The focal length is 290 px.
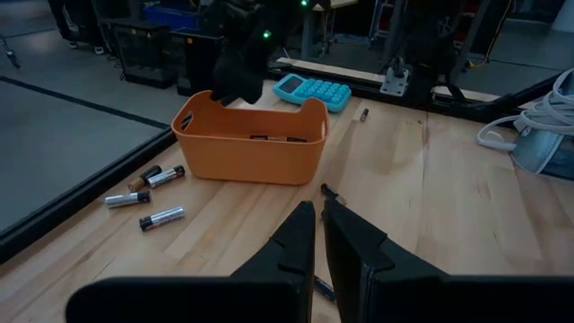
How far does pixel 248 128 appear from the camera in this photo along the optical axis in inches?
19.01

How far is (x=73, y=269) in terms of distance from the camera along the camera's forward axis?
0.288 meters

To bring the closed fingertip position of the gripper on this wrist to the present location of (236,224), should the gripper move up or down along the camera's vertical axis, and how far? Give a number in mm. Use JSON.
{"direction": "down", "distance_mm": 53}

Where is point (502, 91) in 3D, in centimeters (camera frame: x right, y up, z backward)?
(204.2, 68.7, -274.3)

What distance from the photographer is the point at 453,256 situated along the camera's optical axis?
0.322 metres

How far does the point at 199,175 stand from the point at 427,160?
14.08 inches

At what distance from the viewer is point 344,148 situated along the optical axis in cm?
48.8

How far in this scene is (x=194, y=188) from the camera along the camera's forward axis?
39.3cm

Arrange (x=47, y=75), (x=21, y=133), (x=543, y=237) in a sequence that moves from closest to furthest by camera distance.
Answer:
(x=543, y=237), (x=21, y=133), (x=47, y=75)

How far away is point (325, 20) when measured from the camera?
9.616 feet

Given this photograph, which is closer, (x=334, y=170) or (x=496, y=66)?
(x=334, y=170)

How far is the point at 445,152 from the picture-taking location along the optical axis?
49.2 centimetres

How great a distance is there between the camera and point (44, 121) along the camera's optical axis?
215.7 cm

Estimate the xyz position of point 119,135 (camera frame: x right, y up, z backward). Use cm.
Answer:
(-119.0, 20.3, -203.0)

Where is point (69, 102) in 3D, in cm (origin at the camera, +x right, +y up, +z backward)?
(-184.7, 51.5, -241.9)

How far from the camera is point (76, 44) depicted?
3.641 meters

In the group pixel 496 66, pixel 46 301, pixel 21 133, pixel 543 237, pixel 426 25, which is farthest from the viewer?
pixel 496 66

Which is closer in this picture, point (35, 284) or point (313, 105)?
point (35, 284)

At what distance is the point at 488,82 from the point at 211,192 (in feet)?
11.267

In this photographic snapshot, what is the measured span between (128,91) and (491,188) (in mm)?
2920

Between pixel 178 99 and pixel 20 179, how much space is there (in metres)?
1.254

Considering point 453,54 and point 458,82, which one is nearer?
point 453,54

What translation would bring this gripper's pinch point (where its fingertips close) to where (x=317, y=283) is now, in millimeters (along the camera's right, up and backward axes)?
(19, -98, -176)

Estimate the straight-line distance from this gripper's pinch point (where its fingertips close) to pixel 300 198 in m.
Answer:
0.278

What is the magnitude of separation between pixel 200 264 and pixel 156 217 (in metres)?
0.081

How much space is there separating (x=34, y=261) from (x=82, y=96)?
280.1cm

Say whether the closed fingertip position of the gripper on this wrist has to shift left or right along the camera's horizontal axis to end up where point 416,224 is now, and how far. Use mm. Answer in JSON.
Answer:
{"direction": "right", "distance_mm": 148}
